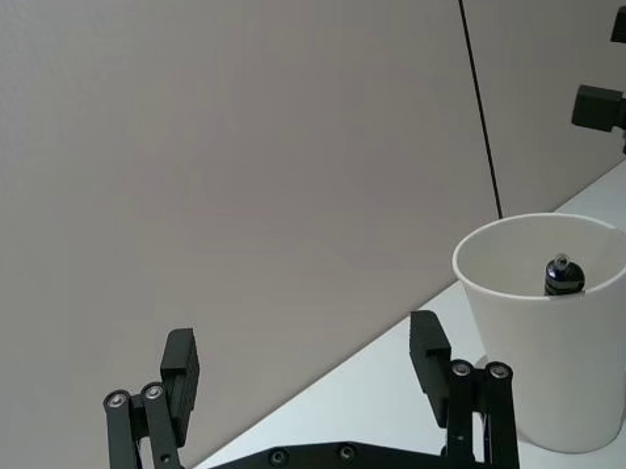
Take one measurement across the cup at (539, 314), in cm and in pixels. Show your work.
Physical size ≈ 13.1 cm
Edges: (530, 439), (547, 213)
Size in the image = sqrt((547 - 530)^2 + (439 - 213)^2) = 227 px
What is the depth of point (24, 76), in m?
0.276
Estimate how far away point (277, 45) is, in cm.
35.1
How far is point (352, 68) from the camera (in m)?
0.385
